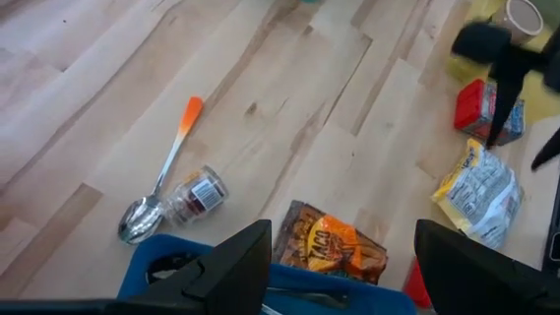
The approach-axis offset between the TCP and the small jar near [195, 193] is 0.18 m.
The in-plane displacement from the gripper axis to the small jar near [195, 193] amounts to 0.12 m to the left and 0.06 m down.
